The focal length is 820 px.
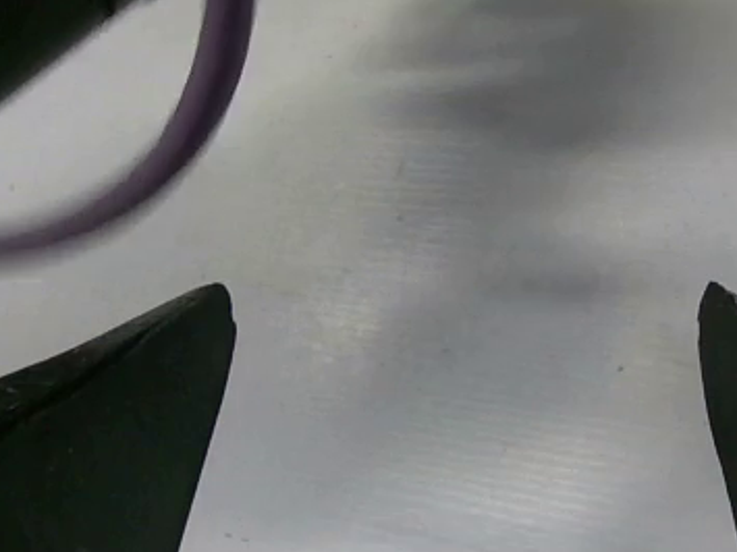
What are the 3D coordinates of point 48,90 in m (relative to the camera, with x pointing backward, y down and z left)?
(-0.446, -0.098, 0.165)

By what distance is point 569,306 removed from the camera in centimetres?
27.0

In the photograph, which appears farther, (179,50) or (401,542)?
(179,50)

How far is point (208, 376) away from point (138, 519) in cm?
3.1

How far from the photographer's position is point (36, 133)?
0.439 meters

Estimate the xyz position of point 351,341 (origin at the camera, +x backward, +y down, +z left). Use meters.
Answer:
(-0.309, 0.024, 0.005)

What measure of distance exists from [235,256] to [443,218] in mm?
93

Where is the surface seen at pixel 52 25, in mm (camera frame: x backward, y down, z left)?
(-184, -55, 68)

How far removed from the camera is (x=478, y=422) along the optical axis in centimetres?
27.5

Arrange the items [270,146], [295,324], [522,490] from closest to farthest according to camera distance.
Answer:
[522,490] < [295,324] < [270,146]

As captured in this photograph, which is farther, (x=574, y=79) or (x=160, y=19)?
(x=160, y=19)

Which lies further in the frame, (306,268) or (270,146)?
(270,146)

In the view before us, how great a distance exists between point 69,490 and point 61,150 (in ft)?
1.159

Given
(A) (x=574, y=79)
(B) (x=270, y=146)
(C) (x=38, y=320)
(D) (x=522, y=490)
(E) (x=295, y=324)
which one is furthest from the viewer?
(C) (x=38, y=320)

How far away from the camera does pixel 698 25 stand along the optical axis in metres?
0.276

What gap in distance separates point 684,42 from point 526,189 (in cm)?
7.9

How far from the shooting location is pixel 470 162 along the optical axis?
1.006 feet

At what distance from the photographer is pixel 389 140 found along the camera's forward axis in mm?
329

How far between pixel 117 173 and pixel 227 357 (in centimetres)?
26.9

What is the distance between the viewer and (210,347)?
146mm

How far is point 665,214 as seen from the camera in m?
0.263

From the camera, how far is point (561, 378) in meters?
0.265

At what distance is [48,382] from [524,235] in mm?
206
